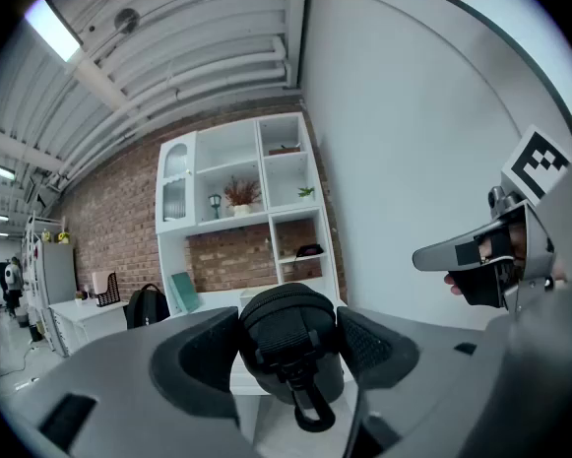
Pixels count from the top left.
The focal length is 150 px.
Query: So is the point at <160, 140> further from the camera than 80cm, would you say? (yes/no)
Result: yes
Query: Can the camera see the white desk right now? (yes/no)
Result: yes
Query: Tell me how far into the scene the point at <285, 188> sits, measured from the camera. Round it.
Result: approximately 102cm
